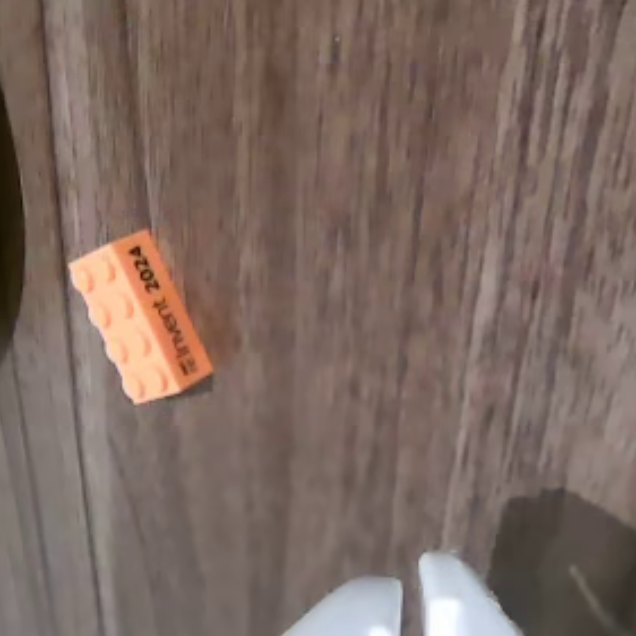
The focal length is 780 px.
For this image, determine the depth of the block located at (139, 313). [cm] 16.3cm
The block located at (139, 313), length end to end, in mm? 34mm
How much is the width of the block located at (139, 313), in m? 0.019m
